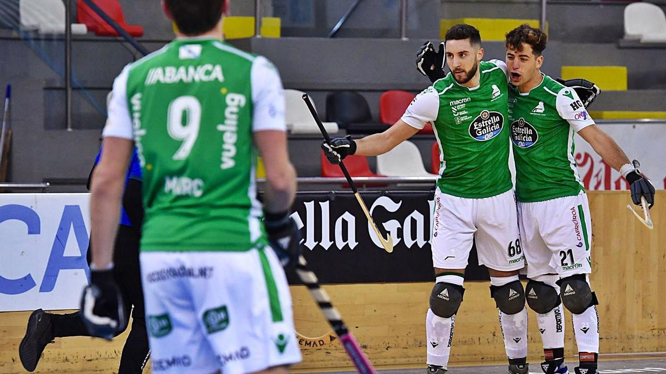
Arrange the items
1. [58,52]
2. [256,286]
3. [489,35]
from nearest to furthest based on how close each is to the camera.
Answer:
1. [256,286]
2. [58,52]
3. [489,35]

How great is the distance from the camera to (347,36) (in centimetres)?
2064

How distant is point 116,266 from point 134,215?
11.9 inches

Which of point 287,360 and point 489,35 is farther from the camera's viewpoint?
point 489,35

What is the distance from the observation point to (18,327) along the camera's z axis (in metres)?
12.7

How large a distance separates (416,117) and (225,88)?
5.81 m

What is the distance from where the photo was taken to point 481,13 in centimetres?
2202

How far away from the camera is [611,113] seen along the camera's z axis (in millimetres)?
21828

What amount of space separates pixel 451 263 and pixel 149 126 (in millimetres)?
5815

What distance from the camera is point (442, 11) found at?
69.6 ft

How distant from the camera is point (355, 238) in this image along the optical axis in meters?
13.9

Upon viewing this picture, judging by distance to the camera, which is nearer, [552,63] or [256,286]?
[256,286]

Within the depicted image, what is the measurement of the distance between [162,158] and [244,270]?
43cm

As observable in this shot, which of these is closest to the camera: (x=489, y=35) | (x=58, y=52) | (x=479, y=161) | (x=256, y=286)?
(x=256, y=286)

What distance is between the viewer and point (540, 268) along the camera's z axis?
11.8 meters

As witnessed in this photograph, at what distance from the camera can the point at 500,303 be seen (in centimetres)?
1179

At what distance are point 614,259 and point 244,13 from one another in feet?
21.7

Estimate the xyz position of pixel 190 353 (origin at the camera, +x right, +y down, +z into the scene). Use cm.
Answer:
(-45, 53, 589)

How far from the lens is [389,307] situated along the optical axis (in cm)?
1393

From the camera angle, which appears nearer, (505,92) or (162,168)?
(162,168)

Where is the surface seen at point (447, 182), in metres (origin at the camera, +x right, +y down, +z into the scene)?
(0.71, -0.03, 11.63)

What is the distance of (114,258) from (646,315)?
19.5 feet

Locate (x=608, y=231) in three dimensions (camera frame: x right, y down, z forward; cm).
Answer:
(214, 35, 1454)
